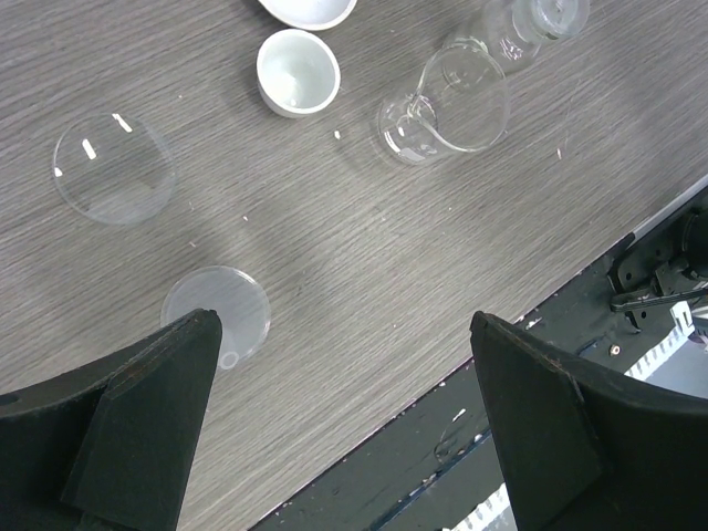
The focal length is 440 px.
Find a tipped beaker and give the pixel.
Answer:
(443, 111)

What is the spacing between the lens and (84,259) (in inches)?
9.37

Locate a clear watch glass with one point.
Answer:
(113, 166)

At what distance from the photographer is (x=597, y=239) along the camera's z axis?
1.203 ft

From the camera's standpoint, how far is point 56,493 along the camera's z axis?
0.067 metres

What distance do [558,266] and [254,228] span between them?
24.4 centimetres

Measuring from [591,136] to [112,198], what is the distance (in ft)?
1.175

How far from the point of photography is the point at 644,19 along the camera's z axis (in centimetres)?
36.8

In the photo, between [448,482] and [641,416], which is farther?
[448,482]

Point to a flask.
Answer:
(531,22)

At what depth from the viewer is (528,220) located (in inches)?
13.39

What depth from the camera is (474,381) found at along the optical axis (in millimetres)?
333

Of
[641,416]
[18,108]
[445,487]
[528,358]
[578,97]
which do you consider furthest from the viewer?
[578,97]

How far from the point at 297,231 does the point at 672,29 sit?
382 mm

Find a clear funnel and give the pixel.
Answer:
[241, 304]

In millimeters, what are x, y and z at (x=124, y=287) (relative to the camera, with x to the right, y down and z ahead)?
(-131, 11, 246)

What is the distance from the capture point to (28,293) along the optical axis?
0.754 ft

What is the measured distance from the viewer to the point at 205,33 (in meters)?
0.251

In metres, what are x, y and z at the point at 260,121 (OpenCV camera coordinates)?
(-0.058, -0.090, 0.265)

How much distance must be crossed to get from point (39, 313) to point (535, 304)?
33.7 centimetres

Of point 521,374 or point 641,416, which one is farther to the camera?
point 521,374
